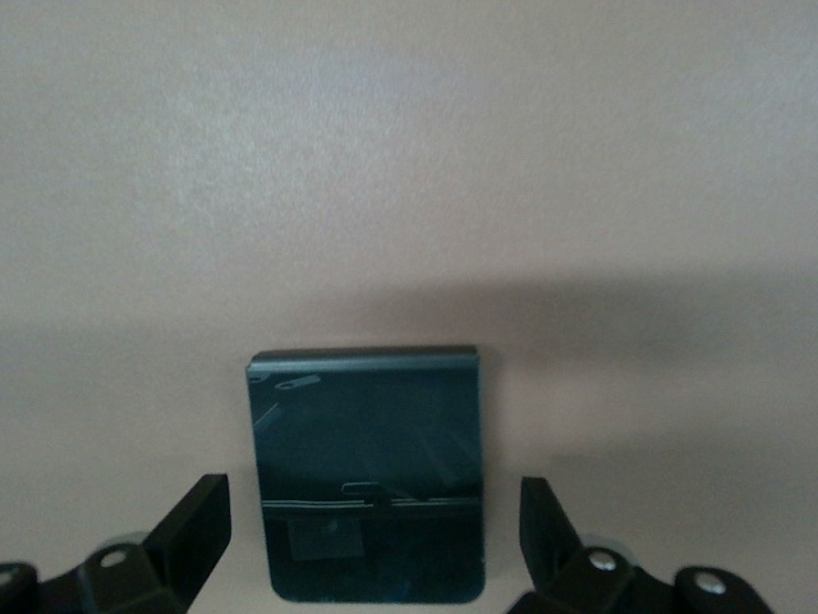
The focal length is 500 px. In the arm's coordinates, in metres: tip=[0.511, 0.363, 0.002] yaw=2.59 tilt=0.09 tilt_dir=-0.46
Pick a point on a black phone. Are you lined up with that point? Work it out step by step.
Black phone: pixel (368, 475)
Where the gripper would land: (379, 489)
Gap right in the image: about -0.003 m
Gap up in the image: about 0.007 m
Image right, in the arm's axes = (cos(yaw), sin(yaw)) = (cos(2.59), sin(2.59)) = (-0.852, 0.524)
Image up, in the arm's axes = (-sin(yaw), cos(yaw)) = (-0.524, -0.852)
Move = gap right * image right + gap up * image up = -0.003 * (-0.852, 0.524) + 0.007 * (-0.524, -0.852) = (-0.001, -0.008) m
Target = tip + move = (0.511, 0.363) + (-0.001, -0.008) = (0.510, 0.355) m
Length of the move = sqrt((-0.001)^2 + (-0.008)^2) = 0.008 m
Lined up (within 0.02 m)? 0.008 < 0.02, so yes
